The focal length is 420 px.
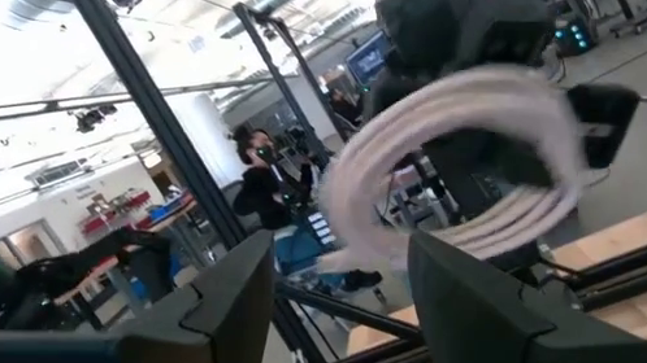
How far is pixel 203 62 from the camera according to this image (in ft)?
15.642

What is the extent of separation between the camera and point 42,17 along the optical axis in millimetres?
2806

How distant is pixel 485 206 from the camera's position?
2.113ft

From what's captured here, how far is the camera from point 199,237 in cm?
519.2

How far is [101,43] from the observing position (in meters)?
0.647

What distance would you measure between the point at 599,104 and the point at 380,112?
159mm

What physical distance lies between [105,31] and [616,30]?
581.3 cm

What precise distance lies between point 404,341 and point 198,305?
0.746m

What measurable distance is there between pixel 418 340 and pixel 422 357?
0.108ft

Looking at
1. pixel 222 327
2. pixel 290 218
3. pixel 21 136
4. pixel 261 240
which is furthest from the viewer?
pixel 21 136

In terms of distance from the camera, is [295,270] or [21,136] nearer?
[295,270]

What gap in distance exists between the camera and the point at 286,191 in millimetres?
2312

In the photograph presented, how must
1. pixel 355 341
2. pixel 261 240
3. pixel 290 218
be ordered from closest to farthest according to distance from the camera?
1. pixel 261 240
2. pixel 355 341
3. pixel 290 218

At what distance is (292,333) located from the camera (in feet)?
2.357

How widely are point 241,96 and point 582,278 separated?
460.6 cm

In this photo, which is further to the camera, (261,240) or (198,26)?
(198,26)

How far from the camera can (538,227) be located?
245 millimetres

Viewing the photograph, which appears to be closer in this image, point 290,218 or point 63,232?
point 290,218

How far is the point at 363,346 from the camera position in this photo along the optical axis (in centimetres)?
81.3

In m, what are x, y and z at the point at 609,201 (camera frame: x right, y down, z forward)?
(1.623, 0.114, 2.448)

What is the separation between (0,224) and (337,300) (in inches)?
199.94

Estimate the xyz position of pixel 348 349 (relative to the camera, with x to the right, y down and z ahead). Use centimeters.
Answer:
(4.9, 33.0, 83.3)

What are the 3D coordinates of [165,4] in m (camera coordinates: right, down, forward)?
(-1.509, -1.694, 3.936)
